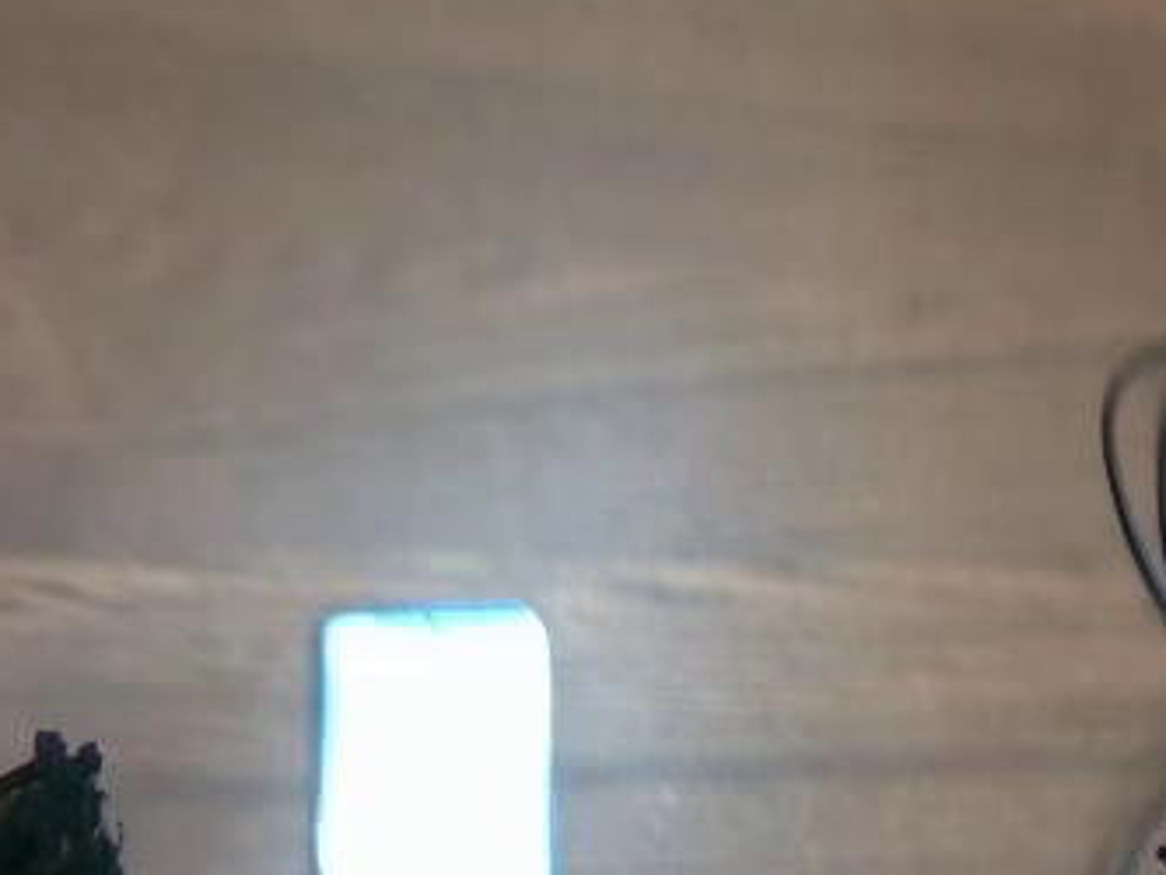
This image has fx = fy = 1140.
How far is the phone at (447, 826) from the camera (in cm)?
37.4
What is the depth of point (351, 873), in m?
0.366
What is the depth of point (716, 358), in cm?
46.7
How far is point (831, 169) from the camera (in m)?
0.514
